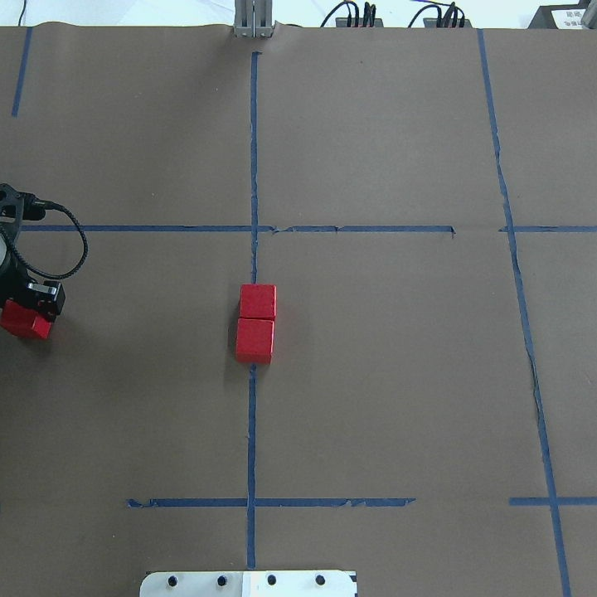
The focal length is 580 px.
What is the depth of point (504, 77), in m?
1.006
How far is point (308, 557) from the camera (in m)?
0.734
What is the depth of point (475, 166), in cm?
94.0
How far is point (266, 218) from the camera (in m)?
0.902
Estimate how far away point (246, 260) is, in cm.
88.0
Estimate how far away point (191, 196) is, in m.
0.922
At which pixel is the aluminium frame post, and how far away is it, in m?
(252, 18), 0.992 m
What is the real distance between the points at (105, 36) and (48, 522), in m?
0.806
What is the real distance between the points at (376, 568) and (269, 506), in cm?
15.3
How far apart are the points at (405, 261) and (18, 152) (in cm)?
64.3
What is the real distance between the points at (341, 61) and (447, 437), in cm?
65.8
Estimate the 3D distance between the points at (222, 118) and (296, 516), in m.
0.633
